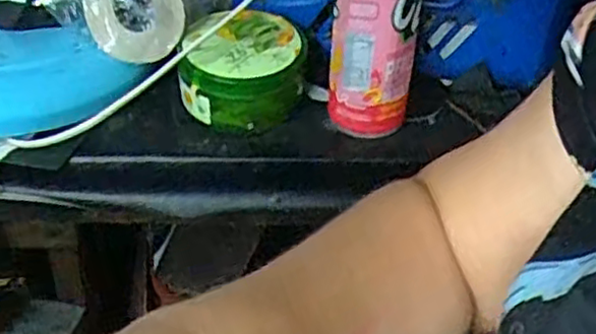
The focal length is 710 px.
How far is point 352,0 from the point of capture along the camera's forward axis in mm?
504

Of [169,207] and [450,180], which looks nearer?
[450,180]

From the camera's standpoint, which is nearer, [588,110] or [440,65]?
[588,110]

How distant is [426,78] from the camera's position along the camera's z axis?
2.040 feet

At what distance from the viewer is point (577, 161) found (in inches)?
10.77

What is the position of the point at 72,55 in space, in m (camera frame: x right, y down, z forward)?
(-0.182, -0.091, 0.562)

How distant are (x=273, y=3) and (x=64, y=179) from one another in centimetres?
22.6

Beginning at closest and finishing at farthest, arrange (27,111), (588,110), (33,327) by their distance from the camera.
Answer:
1. (588,110)
2. (27,111)
3. (33,327)

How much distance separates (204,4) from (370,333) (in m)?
0.382

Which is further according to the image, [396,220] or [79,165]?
[79,165]

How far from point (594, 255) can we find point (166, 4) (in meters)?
0.383

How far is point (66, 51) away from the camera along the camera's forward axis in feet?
1.844

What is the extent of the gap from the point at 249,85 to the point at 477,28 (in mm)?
191

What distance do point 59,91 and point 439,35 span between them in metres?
0.311

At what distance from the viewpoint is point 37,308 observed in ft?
2.739

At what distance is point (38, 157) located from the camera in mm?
534

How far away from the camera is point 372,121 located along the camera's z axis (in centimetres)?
55.7

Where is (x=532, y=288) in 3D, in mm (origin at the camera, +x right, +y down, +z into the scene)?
(83, 43, 256)

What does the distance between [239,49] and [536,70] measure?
9.63 inches

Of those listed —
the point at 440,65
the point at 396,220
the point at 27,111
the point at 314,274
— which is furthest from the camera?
the point at 440,65

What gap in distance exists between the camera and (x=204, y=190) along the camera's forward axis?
545 mm

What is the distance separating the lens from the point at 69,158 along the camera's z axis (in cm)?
53.8

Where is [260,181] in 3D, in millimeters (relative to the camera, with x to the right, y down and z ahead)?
(-29, 11, 547)
